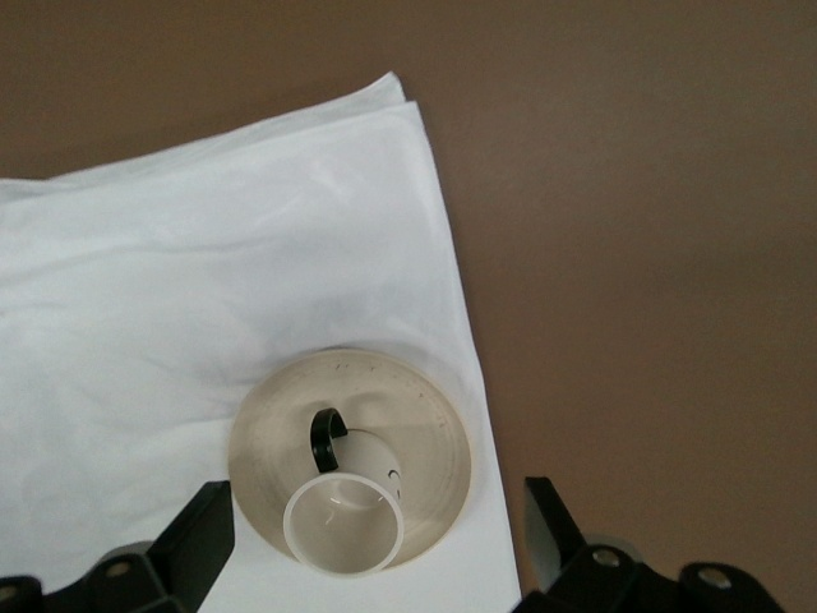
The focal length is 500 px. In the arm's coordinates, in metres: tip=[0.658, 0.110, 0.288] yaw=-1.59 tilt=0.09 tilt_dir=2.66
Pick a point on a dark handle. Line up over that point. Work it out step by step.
Dark handle: pixel (327, 422)
Spot straight below the gripper: (409, 312)
Gap right in the image ≈ -0.065 m
Gap up in the image ≈ -0.079 m
Image right, in the arm's axes = (cos(yaw), sin(yaw)) = (cos(-1.59), sin(-1.59)) = (-0.019, -1.000)
Image up, in the arm's axes = (-sin(yaw), cos(yaw)) = (1.000, -0.019)
Move = gap right × image right + gap up × image up = -0.065 × (-0.019, -1.000) + (-0.079) × (1.000, -0.019) = (-0.078, 0.067) m
Goal = tip + move = (0.658, 0.110) + (-0.078, 0.067) = (0.580, 0.177) m
Length of the move = √((-0.078)² + 0.067²) = 0.103 m
Lined up before the move (within 0.02 m)? 0.103 ≥ 0.02, so no
